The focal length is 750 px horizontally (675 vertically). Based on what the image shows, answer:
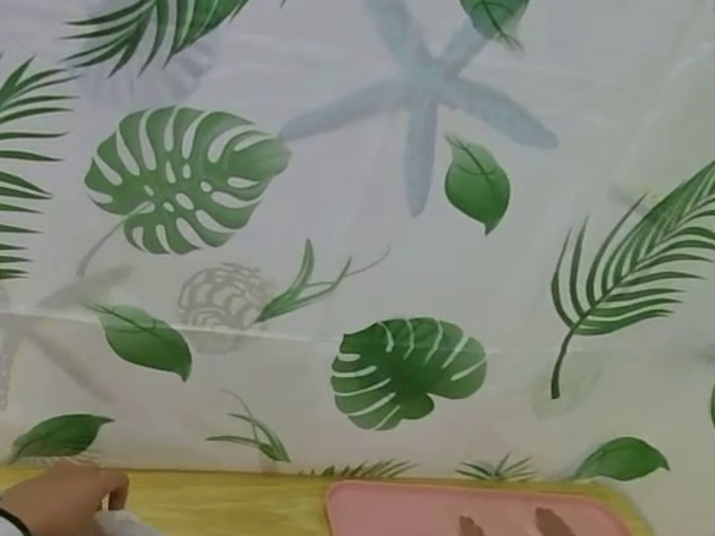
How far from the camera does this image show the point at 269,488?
2.411 ft

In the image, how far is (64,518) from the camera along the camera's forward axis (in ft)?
1.662

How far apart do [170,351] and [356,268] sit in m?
0.178

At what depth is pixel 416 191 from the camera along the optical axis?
599 mm

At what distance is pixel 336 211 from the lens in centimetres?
59.2

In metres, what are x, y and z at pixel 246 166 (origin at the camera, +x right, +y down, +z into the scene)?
(-0.083, -0.083, 0.555)

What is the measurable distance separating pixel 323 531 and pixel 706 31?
53.4 centimetres

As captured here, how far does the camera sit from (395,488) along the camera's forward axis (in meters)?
0.766

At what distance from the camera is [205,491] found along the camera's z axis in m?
0.713

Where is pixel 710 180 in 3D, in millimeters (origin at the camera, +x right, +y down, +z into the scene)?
(276, -76, 680)

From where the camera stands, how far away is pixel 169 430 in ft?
2.240

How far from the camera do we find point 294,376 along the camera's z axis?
2.222ft

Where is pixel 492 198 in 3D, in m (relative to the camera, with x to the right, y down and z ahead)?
(0.100, -0.058, 0.618)

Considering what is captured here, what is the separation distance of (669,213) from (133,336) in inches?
17.93

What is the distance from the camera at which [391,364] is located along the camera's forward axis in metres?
0.693
